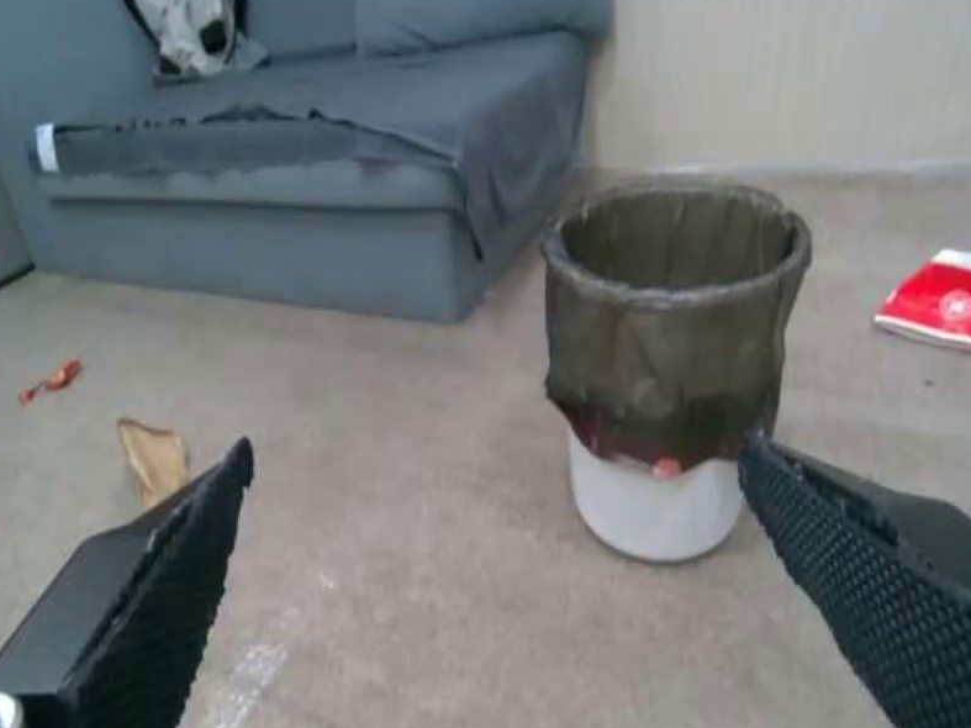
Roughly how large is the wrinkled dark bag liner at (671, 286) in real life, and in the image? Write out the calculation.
Real size ≈ 28.1 cm
Edges: (646, 462), (686, 183)
Size in pixels = sqrt((686 - 646)^2 + (462 - 183)^2) = 282 px
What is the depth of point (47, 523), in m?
0.88
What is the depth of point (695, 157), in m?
1.59
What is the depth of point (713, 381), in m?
0.50
